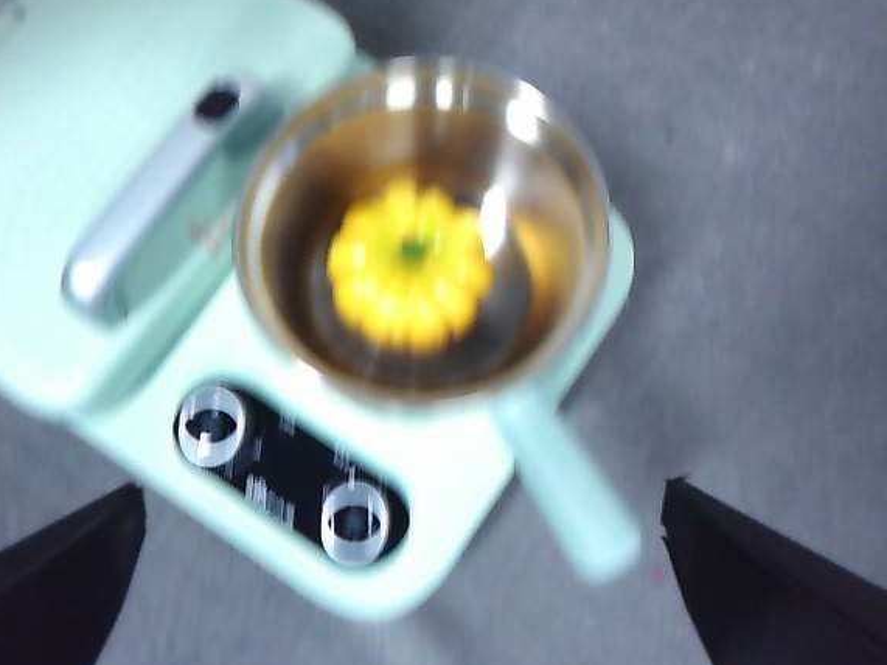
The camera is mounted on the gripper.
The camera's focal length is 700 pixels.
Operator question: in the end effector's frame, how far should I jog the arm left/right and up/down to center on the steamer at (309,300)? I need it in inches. Left by 1.6 inches, down by 1.0 inches.
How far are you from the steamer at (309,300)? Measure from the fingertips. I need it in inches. Approximately 7.8 inches.
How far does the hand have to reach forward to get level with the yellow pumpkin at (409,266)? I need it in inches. Approximately 7.8 inches.
